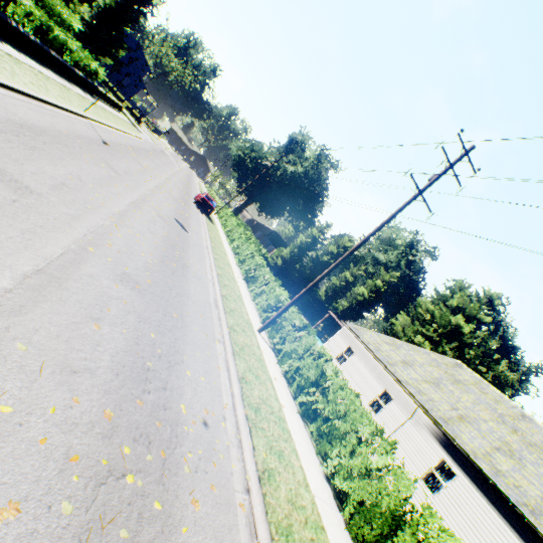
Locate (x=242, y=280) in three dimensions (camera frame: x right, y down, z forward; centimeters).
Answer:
(-177, 53, 2079)

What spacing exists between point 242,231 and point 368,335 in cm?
1464

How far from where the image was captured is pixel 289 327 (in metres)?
13.7

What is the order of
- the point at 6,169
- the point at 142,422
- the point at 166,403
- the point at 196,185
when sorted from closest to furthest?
the point at 142,422
the point at 166,403
the point at 6,169
the point at 196,185

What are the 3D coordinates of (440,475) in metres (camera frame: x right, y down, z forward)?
(7.97, 9.53, 14.69)

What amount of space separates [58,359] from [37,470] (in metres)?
1.36

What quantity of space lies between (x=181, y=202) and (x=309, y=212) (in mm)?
48123

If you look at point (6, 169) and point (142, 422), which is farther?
point (6, 169)

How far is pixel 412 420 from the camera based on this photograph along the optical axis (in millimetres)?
16918

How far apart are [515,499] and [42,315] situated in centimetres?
1688

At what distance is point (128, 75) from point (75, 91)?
177 ft

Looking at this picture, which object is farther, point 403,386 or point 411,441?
point 403,386

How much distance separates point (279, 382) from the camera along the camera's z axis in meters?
10.6

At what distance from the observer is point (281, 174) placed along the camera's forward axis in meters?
56.4

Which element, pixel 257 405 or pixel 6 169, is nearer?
pixel 6 169

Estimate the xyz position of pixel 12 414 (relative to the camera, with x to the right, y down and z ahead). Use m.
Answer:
(-2.33, 1.29, 3.08)

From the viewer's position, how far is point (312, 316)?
173ft

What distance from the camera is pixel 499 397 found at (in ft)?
62.5

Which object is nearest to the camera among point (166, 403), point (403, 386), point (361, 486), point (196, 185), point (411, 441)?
point (166, 403)

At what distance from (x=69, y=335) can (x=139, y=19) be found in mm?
54053

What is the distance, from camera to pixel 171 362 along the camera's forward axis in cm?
609

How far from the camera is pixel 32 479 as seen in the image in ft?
9.28

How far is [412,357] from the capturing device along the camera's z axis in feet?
72.4
